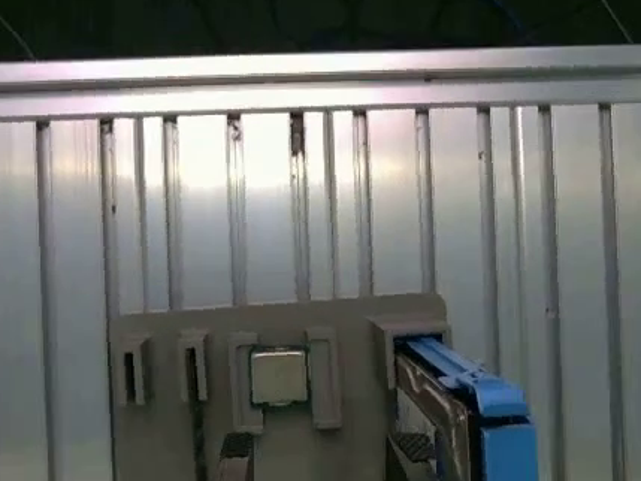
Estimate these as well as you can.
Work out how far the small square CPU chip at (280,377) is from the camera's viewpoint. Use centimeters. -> 35.2 cm
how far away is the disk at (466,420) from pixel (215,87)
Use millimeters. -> 255 mm
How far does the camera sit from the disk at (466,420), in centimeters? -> 22.5 cm
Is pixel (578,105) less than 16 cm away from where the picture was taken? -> No
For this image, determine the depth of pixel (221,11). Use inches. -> 46.8 in
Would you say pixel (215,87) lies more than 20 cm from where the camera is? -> Yes
